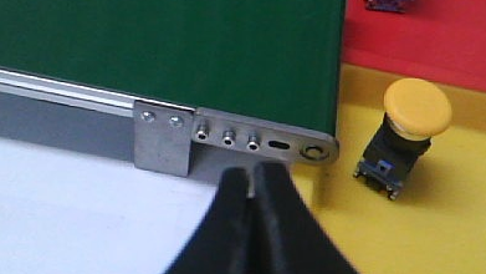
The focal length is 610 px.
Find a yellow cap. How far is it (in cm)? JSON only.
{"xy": [418, 107], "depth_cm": 33.8}
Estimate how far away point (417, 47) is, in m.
0.472
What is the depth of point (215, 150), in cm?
39.0
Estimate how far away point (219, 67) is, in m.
0.348
